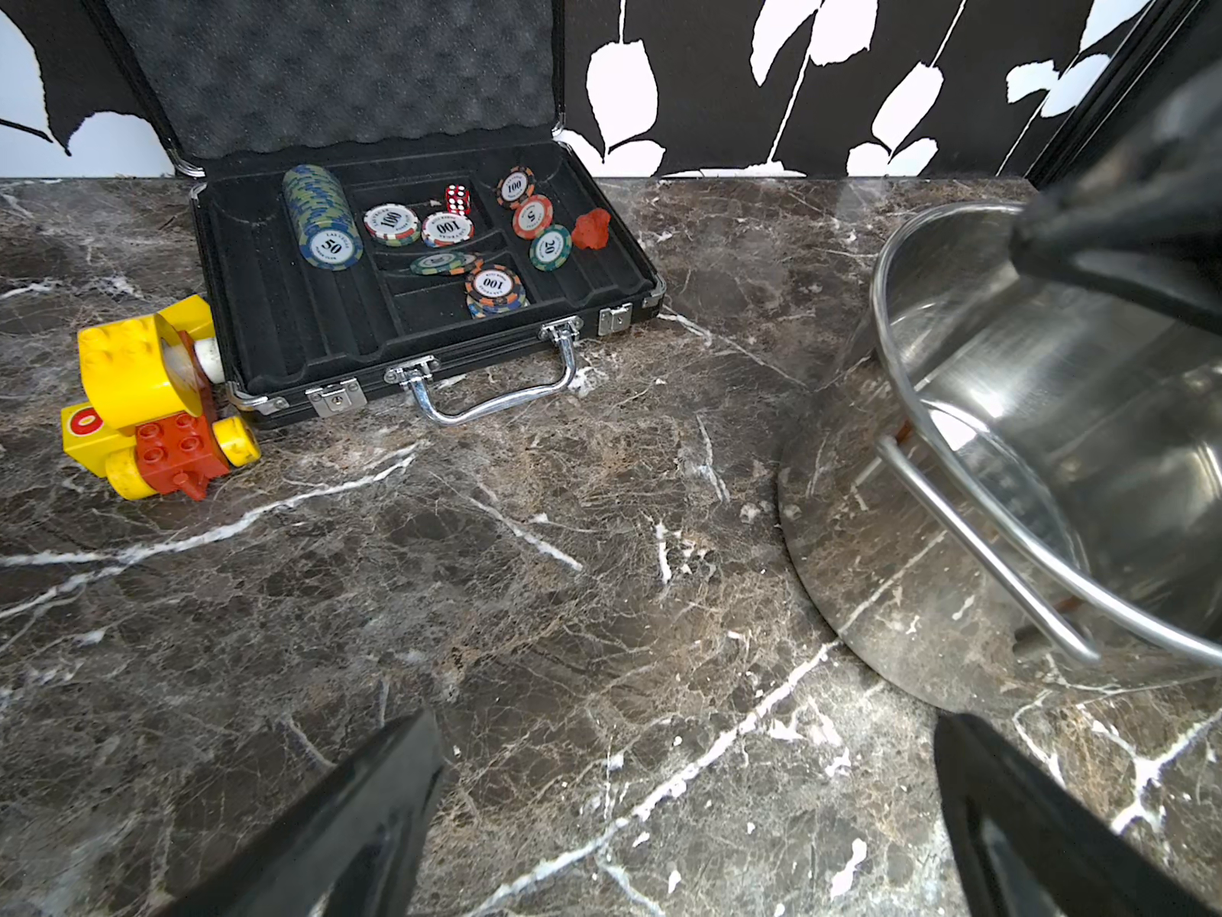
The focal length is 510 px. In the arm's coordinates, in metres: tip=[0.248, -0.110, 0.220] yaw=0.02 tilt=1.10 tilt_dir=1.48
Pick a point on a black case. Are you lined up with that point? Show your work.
Black case: pixel (327, 338)
Spot straight below the gripper: (603, 799)
Error right in the image ≈ -0.206 m
Error up in the image ≈ 0.242 m
Image right, in the arm's axes = (cos(yaw), sin(yaw)) = (cos(0.02), sin(0.02)) = (1.000, 0.020)
Image up, in the arm's axes = (-sin(yaw), cos(yaw)) = (-0.020, 1.000)
Move = error right × image right + error up × image up = -0.206 × (1.000, 0.020) + 0.242 × (-0.020, 1.000) = (-0.211, 0.238) m
Target = tip + move = (0.248, -0.110) + (-0.211, 0.238) = (0.037, 0.128) m
Distance to move = √((-0.211)² + 0.238²) = 0.318 m
Lined up (within 0.02 m)? 0.318 ≥ 0.02, so no
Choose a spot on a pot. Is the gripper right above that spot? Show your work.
Pot: pixel (1065, 491)
Spot straight below the gripper: (603, 799)
Error right in the image ≈ 0.341 m
Error up in the image ≈ 0.188 m
Image right, in the arm's axes = (cos(yaw), sin(yaw)) = (cos(0.02), sin(0.02)) = (1.000, 0.020)
Image up, in the arm's axes = (-sin(yaw), cos(yaw)) = (-0.020, 1.000)
Move = error right × image right + error up × image up = 0.341 × (1.000, 0.020) + 0.188 × (-0.020, 1.000) = (0.337, 0.195) m
Target = tip + move = (0.248, -0.110) + (0.337, 0.195) = (0.585, 0.085) m
Distance to move = √(0.337² + 0.195²) = 0.389 m
Lined up (within 0.02 m)? 0.389 ≥ 0.02, so no
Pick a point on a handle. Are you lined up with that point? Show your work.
Handle: pixel (1071, 641)
Spot straight below the gripper: (603, 799)
Error right in the image ≈ 0.136 m
Error up in the image ≈ 0.033 m
Image right, in the arm's axes = (cos(yaw), sin(yaw)) = (cos(0.02), sin(0.02)) = (1.000, 0.020)
Image up, in the arm's axes = (-sin(yaw), cos(yaw)) = (-0.020, 1.000)
Move = error right × image right + error up × image up = 0.136 × (1.000, 0.020) + 0.033 × (-0.020, 1.000) = (0.135, 0.036) m
Target = tip + move = (0.248, -0.110) + (0.135, 0.036) = (0.383, -0.074) m
Distance to move = √(0.135² + 0.036²) = 0.140 m
Lined up (within 0.02 m)? 0.140 ≥ 0.02, so no
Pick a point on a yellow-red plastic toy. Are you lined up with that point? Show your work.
Yellow-red plastic toy: pixel (149, 437)
Spot straight below the gripper: (603, 799)
Error right in the image ≈ -0.259 m
Error up in the image ≈ 0.151 m
Image right, in the arm's axes = (cos(yaw), sin(yaw)) = (cos(0.02), sin(0.02)) = (1.000, 0.020)
Image up, in the arm's axes = (-sin(yaw), cos(yaw)) = (-0.020, 1.000)
Move = error right × image right + error up × image up = -0.259 × (1.000, 0.020) + 0.151 × (-0.020, 1.000) = (-0.262, 0.146) m
Target = tip + move = (0.248, -0.110) + (-0.262, 0.146) = (-0.014, 0.036) m
Distance to move = √((-0.262)² + 0.146²) = 0.300 m
Lined up (within 0.02 m)? 0.300 ≥ 0.02, so no
